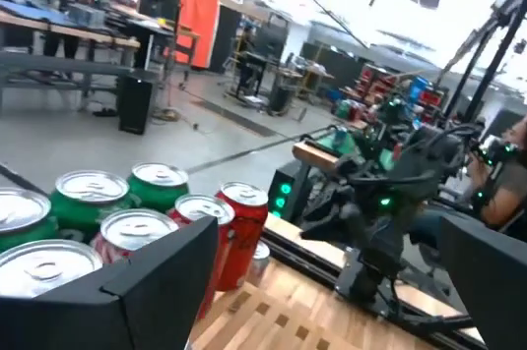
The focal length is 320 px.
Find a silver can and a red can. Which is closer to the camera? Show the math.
Silver can: pixel (134, 227), depth ~ 24.3 cm
Red can: pixel (247, 198), depth ~ 35.2 cm
Comparison: 24.3 < 35.2
Closer: silver can
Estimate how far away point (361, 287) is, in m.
0.70
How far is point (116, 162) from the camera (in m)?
2.60
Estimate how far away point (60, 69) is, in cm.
285.9
